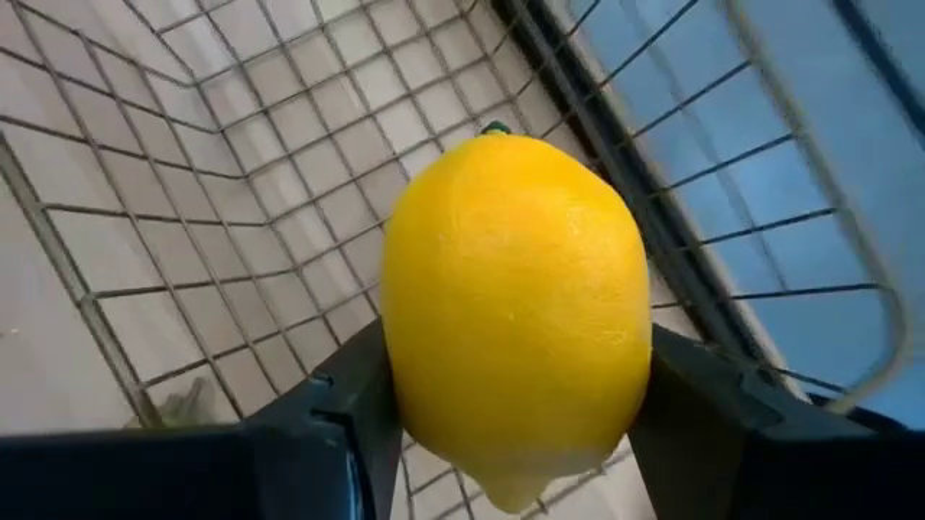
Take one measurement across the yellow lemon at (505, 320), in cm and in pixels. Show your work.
Real size ≈ 4.5 cm
Edges: (385, 330), (649, 309)
Apparent size = √((649 − 385)² + (330 − 309)²) = 265 px
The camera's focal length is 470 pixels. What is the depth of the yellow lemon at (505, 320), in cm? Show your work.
Depth = focal length × real size / apparent size = 470 × 4.5 / 265 = 8.0 cm
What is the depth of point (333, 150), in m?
0.27
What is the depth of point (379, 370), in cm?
7.7
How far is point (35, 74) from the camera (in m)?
0.25
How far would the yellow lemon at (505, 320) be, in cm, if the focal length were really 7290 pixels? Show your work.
Depth = focal length × real size / apparent size = 7290 × 4.5 / 265 = 123.8 cm
